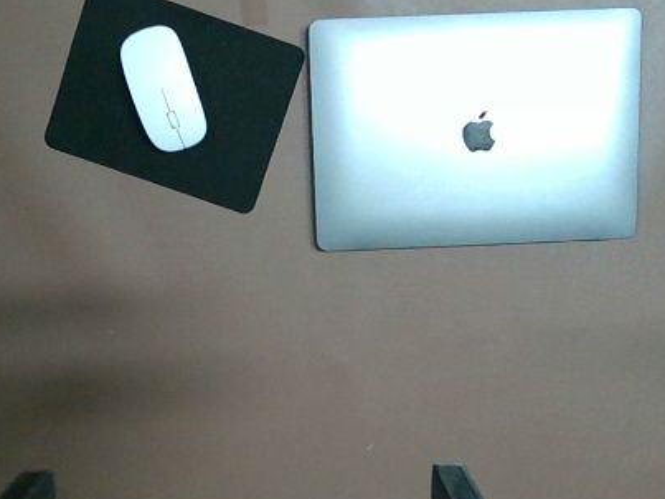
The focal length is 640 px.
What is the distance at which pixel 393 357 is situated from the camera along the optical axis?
63.2 centimetres

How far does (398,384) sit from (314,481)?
13.1cm

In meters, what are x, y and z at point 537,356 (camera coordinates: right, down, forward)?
(0.199, 0.104, 0.641)

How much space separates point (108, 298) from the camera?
23.81 inches

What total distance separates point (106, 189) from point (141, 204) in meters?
0.035

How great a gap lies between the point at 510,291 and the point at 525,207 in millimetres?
82

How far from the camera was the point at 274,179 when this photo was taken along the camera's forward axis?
59.9 cm

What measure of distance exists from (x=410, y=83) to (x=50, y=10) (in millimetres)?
335

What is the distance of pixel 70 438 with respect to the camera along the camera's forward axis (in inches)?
24.51

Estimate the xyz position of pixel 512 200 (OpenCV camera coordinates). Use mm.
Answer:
(167, -46, 611)

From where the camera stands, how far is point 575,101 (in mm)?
600

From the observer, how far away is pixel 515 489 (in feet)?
2.168

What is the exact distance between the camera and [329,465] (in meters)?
0.644

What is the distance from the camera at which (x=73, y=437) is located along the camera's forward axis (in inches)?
24.52

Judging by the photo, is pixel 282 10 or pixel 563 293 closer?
pixel 282 10

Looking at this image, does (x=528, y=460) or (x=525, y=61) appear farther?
(x=528, y=460)

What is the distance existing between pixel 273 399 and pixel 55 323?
22.5 cm

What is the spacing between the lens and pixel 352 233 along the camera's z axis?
1.987 ft

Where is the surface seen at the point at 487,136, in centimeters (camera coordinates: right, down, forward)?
(14.2, -10.4, 59.9)

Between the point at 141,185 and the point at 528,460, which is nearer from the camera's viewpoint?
the point at 141,185

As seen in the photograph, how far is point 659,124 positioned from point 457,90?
0.638 feet
